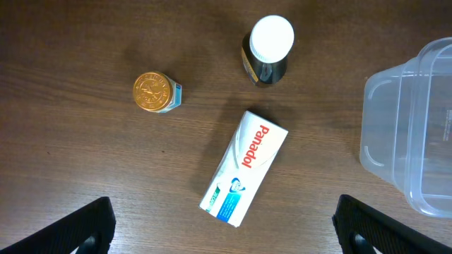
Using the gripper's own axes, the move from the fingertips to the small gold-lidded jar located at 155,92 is 7.1 cm to the left, 0.3 cm up and 14.8 cm forward.
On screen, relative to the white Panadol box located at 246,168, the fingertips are lower.
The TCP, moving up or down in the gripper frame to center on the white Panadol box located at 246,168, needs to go 7.6 cm down.
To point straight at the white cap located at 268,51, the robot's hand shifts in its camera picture up.
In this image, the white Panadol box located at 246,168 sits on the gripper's right.
